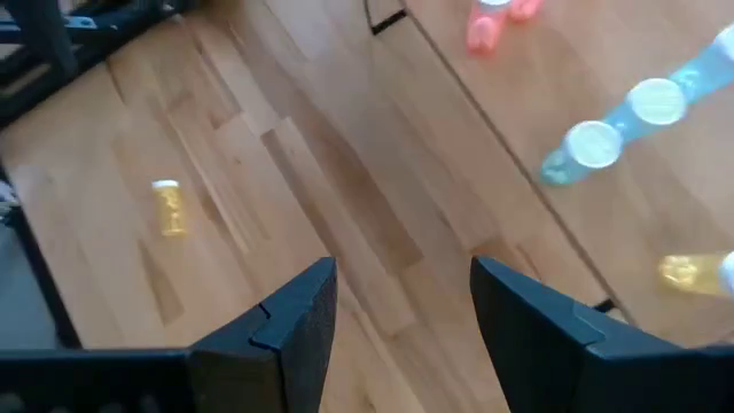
Question: If you covered the half of the photo that doesn't show the yellow bottle seen at column 700, row 274, which half would stay visible, left or right?
Answer: right

Question: Which way should the yellow bottle seen at column 700, row 274 slide to get farther from the centre of the photo, right or left?
Answer: right

